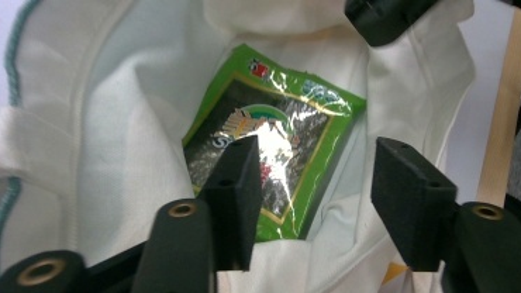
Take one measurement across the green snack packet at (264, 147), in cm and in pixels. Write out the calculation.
Real span ≈ 10.3 cm
Edge pixels: (195, 116), (329, 177)
Apparent span = √((329 − 195)² + (177 − 116)²) = 147 px
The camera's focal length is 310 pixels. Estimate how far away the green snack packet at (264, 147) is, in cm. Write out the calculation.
Depth = focal length × real span / apparent span = 310 × 10.3 / 147 = 21.7 cm
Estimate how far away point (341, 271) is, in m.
0.150
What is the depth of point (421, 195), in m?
0.079
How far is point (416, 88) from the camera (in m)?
0.223
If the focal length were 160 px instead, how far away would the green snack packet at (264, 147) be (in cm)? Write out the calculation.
Depth = focal length × real span / apparent span = 160 × 10.3 / 147 = 11.2 cm
